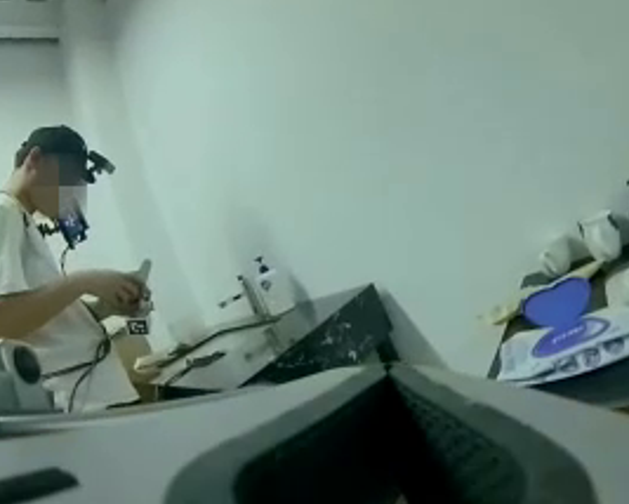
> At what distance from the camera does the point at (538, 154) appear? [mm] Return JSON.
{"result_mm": 613}
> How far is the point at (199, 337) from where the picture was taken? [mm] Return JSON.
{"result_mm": 1424}
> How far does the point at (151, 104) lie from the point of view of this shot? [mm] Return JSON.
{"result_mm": 1557}
